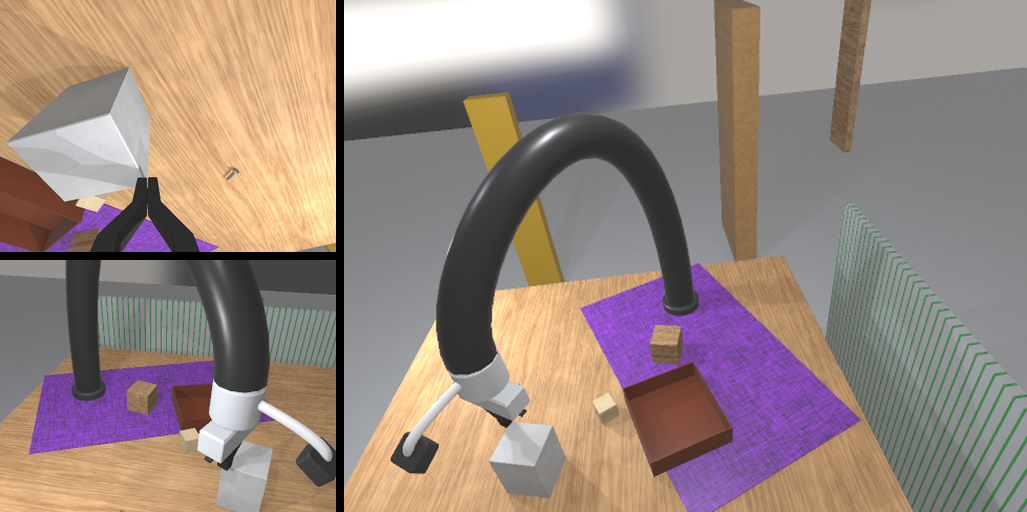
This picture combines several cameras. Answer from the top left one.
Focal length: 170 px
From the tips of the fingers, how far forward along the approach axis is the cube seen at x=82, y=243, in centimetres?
8.0
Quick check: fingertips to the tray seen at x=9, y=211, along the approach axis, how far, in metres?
0.099
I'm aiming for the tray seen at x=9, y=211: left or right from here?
left
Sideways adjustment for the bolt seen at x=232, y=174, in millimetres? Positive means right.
+127
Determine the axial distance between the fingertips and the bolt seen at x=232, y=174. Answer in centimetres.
9.4
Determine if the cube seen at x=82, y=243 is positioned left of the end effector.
Yes.
